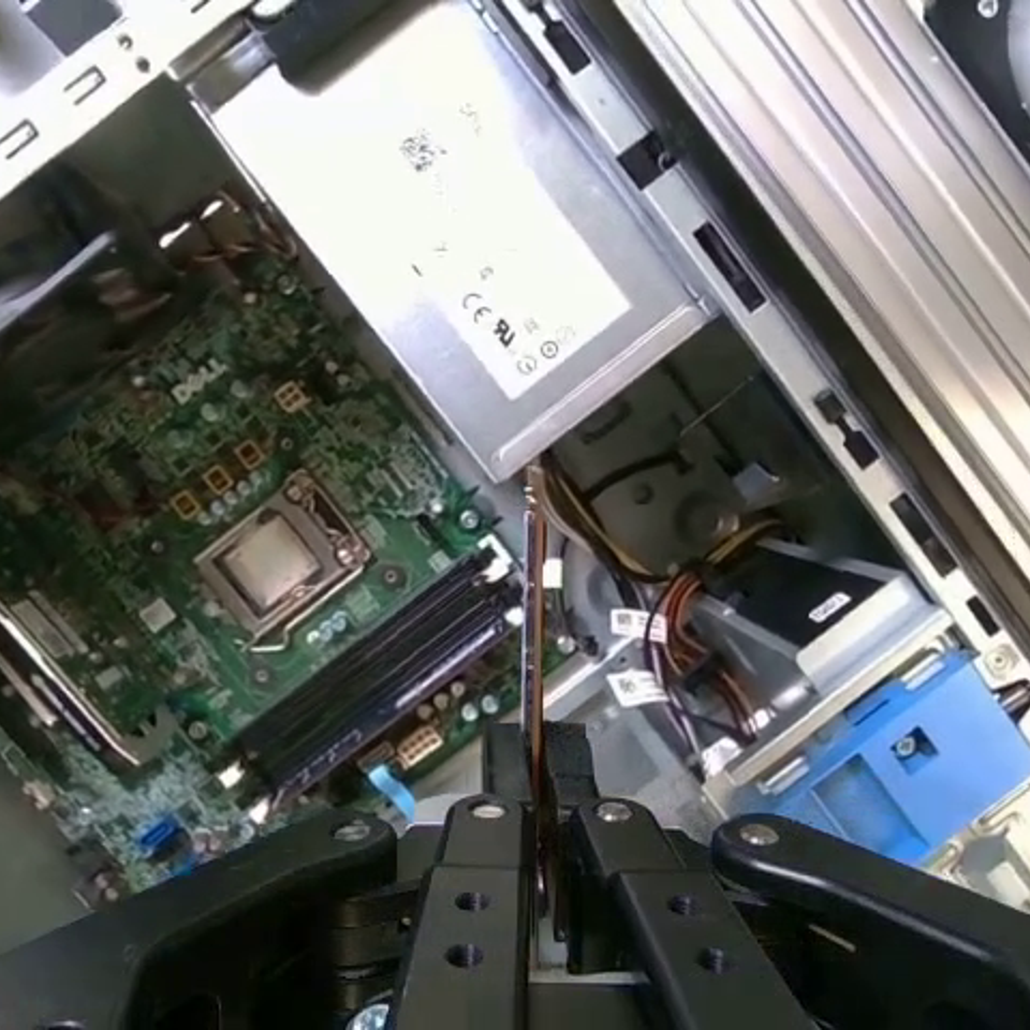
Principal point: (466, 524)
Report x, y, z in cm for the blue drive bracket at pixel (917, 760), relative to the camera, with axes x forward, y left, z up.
(24.2, -12.9, -6.8)
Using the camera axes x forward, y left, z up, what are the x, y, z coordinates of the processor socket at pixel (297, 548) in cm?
(38.0, 7.6, -1.1)
